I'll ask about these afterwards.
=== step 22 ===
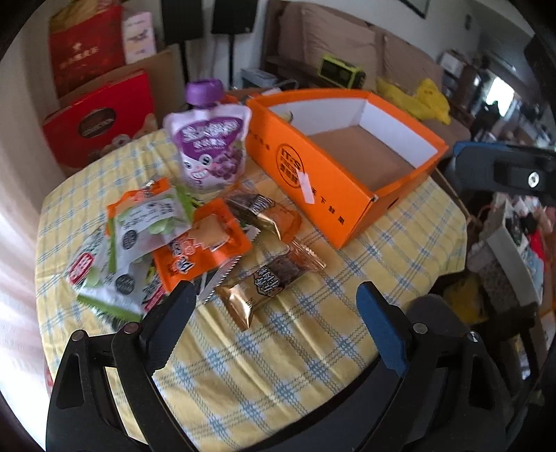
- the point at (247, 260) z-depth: 18.1 cm
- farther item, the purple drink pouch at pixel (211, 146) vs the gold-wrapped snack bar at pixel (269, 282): The purple drink pouch
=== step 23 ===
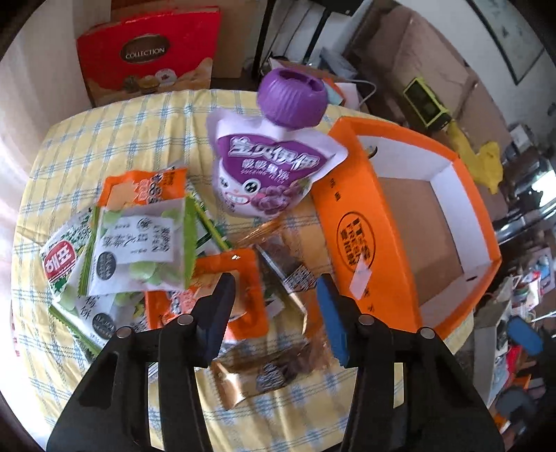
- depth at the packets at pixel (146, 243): 10.6 cm
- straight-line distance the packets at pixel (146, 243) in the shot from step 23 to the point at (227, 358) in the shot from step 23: 9.3 cm
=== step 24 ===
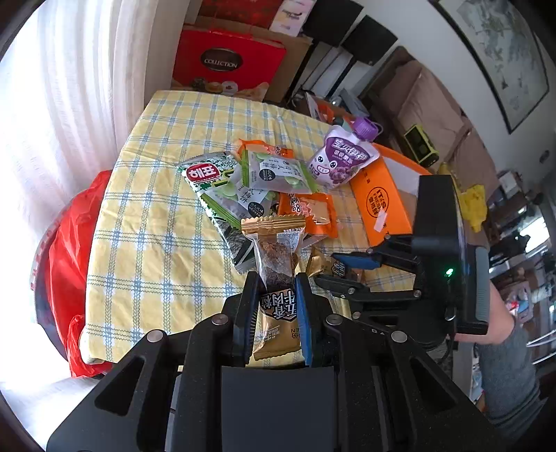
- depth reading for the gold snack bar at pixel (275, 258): 12.1 cm
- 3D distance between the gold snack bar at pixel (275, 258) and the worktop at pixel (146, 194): 16.5 cm
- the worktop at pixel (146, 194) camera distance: 19.8 cm
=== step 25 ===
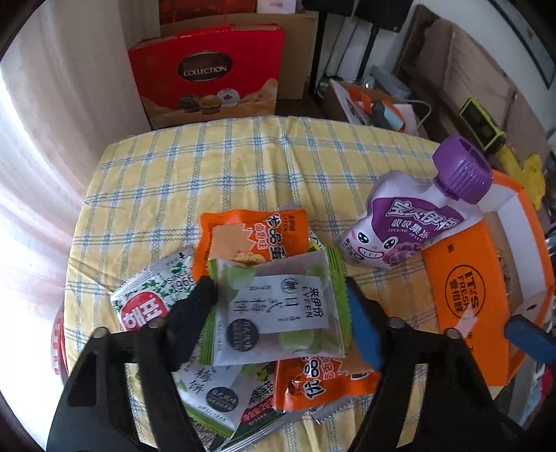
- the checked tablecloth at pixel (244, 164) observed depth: 18.9 cm
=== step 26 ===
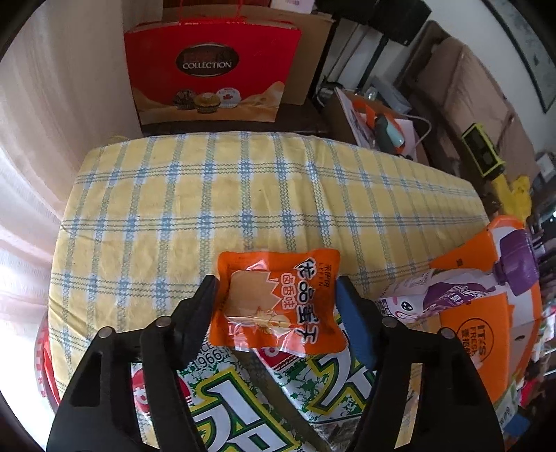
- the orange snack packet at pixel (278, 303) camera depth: 11.2 cm
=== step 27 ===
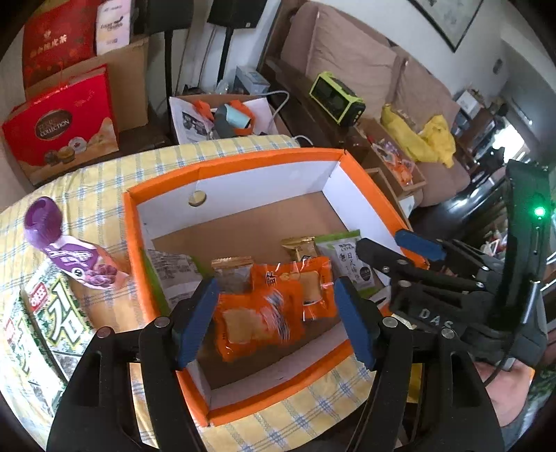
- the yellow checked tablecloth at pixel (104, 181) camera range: 20.7 cm
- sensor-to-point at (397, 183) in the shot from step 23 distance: 24.8 cm
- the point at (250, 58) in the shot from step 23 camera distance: 68.2 cm
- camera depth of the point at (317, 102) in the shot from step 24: 73.3 cm
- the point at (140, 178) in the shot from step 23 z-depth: 14.1 cm
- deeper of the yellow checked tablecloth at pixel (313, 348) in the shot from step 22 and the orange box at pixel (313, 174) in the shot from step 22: The orange box
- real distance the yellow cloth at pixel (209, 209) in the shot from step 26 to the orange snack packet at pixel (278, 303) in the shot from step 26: 8.0 cm
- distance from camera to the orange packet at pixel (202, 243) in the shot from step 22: 16.1 cm
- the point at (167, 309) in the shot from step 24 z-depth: 16.0 cm
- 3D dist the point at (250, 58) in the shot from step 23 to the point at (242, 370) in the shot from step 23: 96.0 cm
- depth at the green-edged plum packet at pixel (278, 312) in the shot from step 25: 10.0 cm
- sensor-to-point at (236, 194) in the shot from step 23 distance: 14.3 cm
